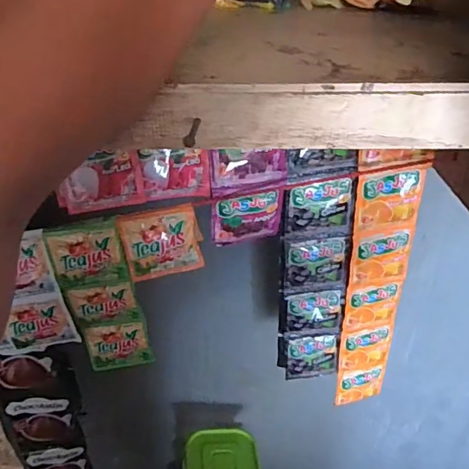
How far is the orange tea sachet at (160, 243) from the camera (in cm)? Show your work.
Endpoints: (123, 250), (200, 234)
True size ≈ 7.7 cm
Size in the image = √((200 - 123)² + (250 - 234)²) = 79 px
Focal length ≈ 470 px
Distance from the camera = focal length · true size / size in the image = 470 · 7.7 / 79 = 45.8 cm
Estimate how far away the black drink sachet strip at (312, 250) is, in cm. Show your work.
Endpoints: (323, 149), (305, 378)
True size ≈ 26.7 cm
Size in the image = √((323 - 305)² + (378 - 149)²) = 230 px
Distance from the camera = focal length · true size / size in the image = 470 · 26.7 / 230 = 54.6 cm
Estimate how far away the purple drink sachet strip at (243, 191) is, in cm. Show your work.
Endpoints: (247, 150), (247, 239)
True size ≈ 8.9 cm
Size in the image = 239 - 150 = 89 px
Distance from the camera = focal length · true size / size in the image = 470 · 8.9 / 89 = 47.0 cm
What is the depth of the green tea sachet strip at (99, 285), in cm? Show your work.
Endpoints: (77, 223), (120, 368)
True size ≈ 16.3 cm
Size in the image = √((120 - 77)² + (368 - 223)²) = 151 px
Distance from the camera = focal length · true size / size in the image = 470 · 16.3 / 151 = 50.7 cm
